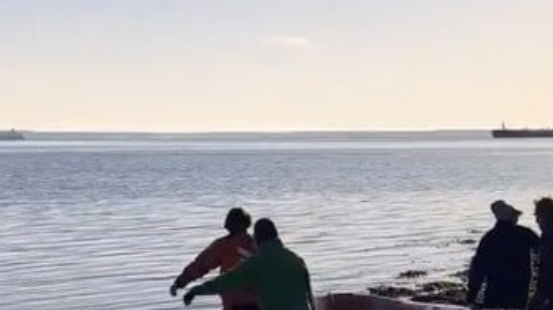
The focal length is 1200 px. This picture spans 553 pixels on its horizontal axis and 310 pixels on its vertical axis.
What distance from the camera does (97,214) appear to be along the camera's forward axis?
131 feet

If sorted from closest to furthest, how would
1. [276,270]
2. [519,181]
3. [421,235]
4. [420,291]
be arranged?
[276,270]
[420,291]
[421,235]
[519,181]

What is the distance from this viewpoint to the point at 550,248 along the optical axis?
32.0ft

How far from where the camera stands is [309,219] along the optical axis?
36.6 metres

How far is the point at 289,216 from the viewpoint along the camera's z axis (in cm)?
3845

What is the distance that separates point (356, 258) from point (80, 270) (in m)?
5.74

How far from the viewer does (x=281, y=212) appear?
4029 centimetres

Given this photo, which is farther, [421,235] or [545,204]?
[421,235]

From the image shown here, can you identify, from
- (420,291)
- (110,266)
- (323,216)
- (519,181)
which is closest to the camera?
(420,291)

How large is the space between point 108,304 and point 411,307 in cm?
789

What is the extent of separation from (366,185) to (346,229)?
28059 millimetres

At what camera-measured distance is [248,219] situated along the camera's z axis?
10.4 meters

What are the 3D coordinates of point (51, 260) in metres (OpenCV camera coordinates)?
(-4.73, 2.22, 25.61)

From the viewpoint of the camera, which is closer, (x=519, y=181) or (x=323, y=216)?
(x=323, y=216)

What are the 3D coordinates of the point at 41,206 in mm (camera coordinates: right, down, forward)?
(-8570, 1892, 44550)

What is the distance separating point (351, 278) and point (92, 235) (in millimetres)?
11585

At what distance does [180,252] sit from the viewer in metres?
27.2

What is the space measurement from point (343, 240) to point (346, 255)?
11.2 ft

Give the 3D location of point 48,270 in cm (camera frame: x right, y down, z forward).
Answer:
(-446, 225, 2375)

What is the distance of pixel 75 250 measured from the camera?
2782 centimetres

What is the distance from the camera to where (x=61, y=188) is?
59456 mm

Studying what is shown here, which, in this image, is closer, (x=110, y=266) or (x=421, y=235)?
(x=110, y=266)

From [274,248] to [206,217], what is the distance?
29277 mm
